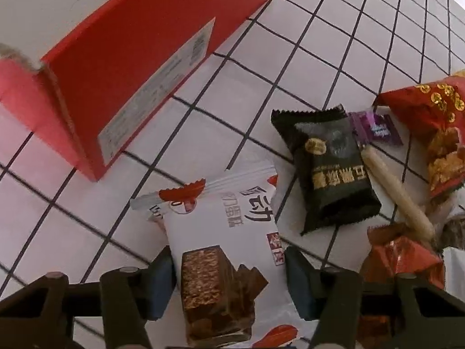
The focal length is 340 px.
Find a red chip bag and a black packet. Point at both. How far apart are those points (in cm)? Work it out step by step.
Red chip bag: at (453, 115), depth ≈ 18.4 cm
Black packet: at (338, 192), depth ≈ 17.5 cm
Gap in the image plane ≈ 10.1 cm
Depth gap = 18.4 − 17.5 = 0.9 cm
Distance = √(gap in the image plane² + depth gap²) = √(10.1² + 0.9²) = 10.1 cm
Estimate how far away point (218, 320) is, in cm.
11.7
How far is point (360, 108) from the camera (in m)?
0.231
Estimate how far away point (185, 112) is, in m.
0.198
